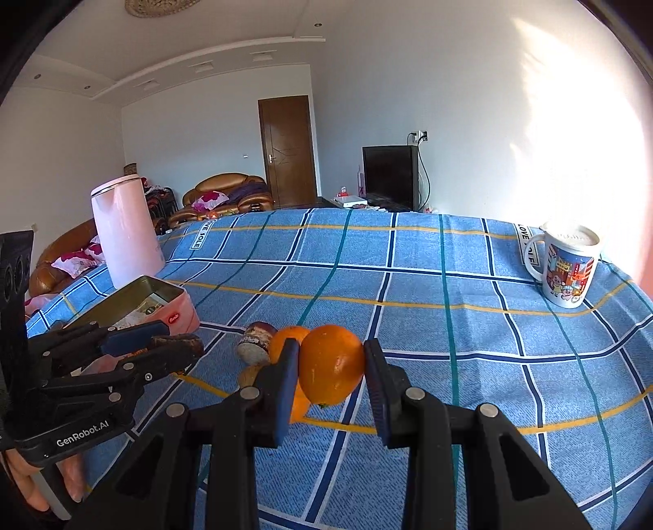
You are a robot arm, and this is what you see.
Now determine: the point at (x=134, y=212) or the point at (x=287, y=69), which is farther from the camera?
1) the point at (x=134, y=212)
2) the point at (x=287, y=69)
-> 2)
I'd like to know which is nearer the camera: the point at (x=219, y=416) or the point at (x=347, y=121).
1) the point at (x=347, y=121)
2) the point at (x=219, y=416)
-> 2)
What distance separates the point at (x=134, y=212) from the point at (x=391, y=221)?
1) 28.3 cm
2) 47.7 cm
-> 2)
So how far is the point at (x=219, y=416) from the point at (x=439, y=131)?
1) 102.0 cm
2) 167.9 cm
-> 2)
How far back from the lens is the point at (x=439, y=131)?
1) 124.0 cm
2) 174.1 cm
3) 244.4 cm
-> 1)
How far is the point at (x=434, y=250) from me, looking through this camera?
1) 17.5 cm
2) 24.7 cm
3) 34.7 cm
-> 3)
